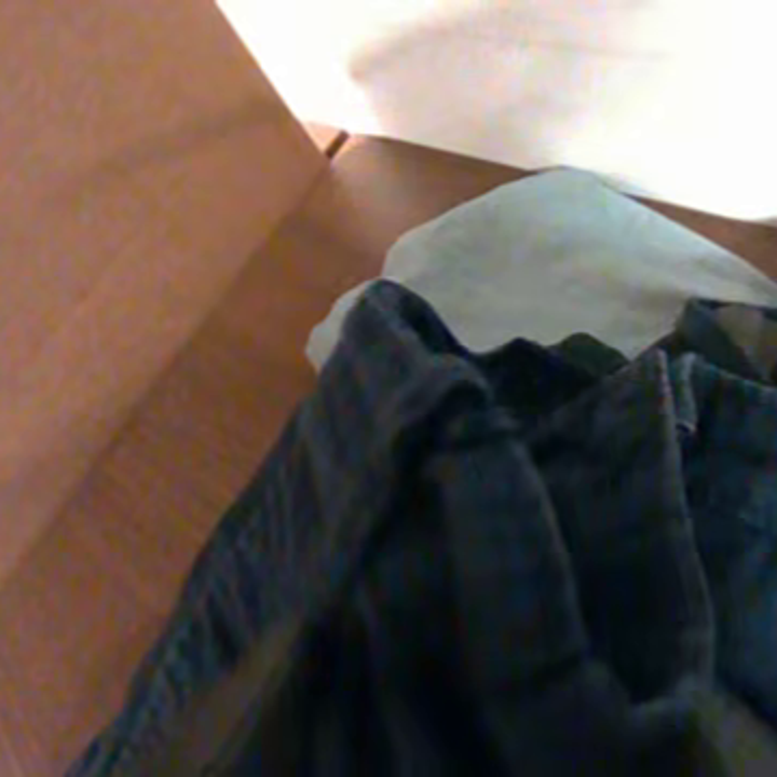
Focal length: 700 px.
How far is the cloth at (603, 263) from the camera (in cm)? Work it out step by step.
Physical span ≈ 17.7 cm
Edges: (390, 254), (756, 270)
Span in pixels = sqrt((756 - 390)^2 + (270 - 254)^2) = 366 px
Distance = focal length * physical span / span in pixels = 700 * 17.7 / 366 = 33.9 cm
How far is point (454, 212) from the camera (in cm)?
36.1
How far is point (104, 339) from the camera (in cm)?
36.3
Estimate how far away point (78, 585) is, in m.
0.348
